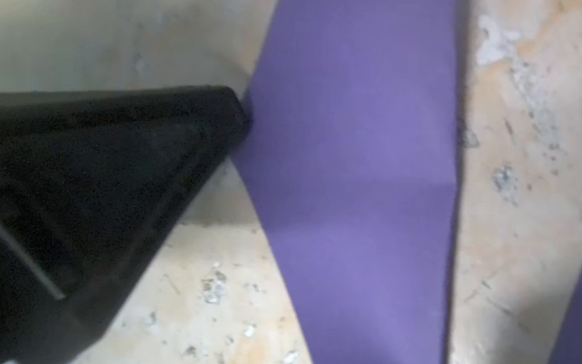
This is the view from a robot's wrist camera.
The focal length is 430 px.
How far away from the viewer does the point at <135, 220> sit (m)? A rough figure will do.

0.14 m

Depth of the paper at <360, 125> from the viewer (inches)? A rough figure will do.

5 in

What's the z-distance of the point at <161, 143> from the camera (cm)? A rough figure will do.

14 cm

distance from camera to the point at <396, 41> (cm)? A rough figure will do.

12 cm

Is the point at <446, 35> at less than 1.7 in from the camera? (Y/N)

N

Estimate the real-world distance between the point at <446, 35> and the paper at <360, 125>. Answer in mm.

35 mm

